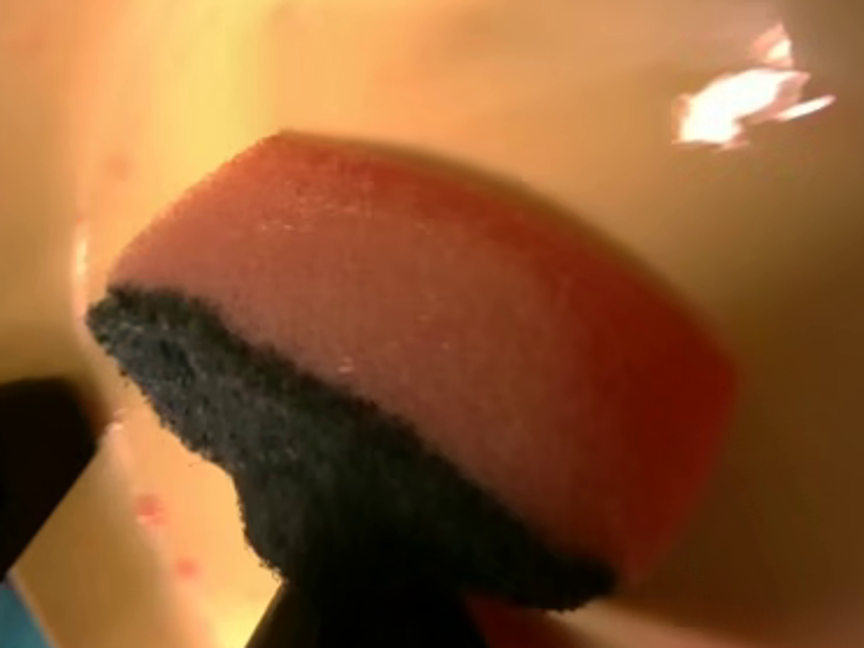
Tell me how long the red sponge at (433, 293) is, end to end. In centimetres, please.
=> Approximately 6.5 cm.
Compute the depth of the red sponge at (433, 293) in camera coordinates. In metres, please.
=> I'd say 0.078 m.
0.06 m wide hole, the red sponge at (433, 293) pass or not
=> Yes.
